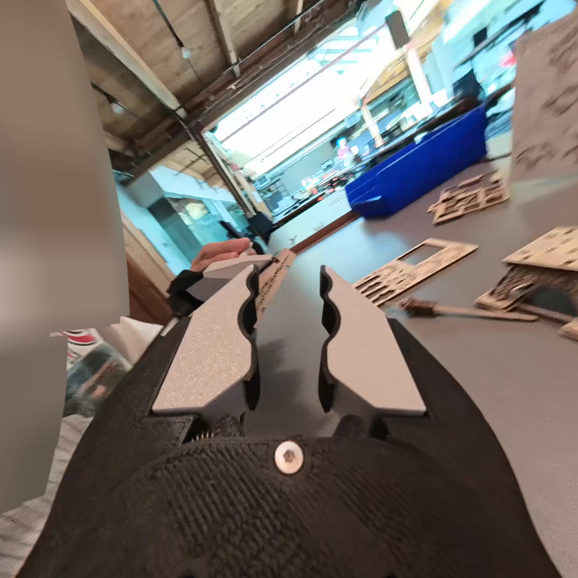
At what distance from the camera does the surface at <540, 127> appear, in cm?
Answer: Depth: 29.5 cm.
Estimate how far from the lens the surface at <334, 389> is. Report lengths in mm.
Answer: It's 70 mm away.
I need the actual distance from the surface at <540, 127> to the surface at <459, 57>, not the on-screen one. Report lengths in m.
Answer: About 6.324 m, straight-line.
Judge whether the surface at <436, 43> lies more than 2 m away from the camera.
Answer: Yep.
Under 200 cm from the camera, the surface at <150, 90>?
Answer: Nope.
